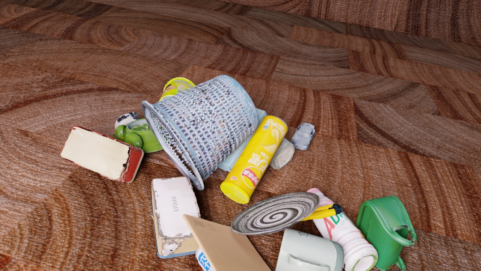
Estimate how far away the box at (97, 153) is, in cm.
77.0
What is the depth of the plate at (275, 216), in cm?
66.3
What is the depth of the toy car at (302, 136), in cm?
101.8
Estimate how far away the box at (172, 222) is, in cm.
68.7
